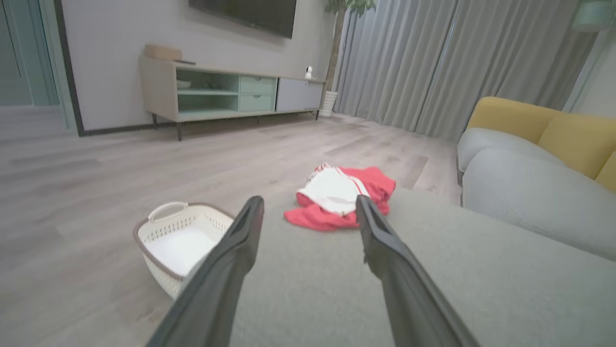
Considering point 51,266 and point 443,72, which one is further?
point 443,72

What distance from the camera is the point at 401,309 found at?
6.4 cm

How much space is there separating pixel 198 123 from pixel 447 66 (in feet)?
10.601

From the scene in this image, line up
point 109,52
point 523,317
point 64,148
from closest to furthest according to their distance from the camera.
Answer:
point 523,317 → point 64,148 → point 109,52

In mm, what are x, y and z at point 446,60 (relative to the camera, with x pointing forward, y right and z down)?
(3113, 1868, -1679)

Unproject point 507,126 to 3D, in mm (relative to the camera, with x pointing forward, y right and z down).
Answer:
(2297, 1999, -583)

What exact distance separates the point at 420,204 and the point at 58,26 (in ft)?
6.361

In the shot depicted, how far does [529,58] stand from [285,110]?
3003 mm

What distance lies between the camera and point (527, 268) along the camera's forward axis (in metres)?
0.329

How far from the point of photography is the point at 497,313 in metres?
0.258

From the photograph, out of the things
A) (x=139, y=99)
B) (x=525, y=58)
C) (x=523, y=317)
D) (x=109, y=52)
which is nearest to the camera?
(x=523, y=317)

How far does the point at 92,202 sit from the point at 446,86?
12.741 ft

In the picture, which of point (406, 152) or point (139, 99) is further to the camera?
point (406, 152)

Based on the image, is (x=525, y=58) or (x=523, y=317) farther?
(x=525, y=58)

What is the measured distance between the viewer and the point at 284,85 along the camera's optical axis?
90.79 inches

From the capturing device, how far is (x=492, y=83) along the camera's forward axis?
2950 mm

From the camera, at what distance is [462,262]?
0.326 meters

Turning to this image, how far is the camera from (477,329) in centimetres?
24.1

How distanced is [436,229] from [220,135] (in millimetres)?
1845

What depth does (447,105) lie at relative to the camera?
3274 mm

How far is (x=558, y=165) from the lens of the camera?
129.1 cm

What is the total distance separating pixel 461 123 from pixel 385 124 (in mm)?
1061

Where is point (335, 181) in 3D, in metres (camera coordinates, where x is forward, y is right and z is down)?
(0.446, 0.051, -0.005)
